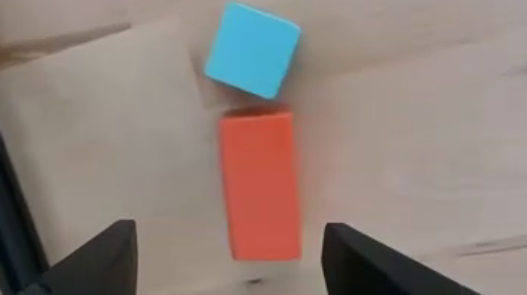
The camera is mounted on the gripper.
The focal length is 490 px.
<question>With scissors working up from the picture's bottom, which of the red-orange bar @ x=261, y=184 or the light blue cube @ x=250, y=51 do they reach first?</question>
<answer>The red-orange bar</answer>
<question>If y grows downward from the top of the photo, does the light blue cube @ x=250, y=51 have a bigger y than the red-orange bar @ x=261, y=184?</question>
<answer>No</answer>
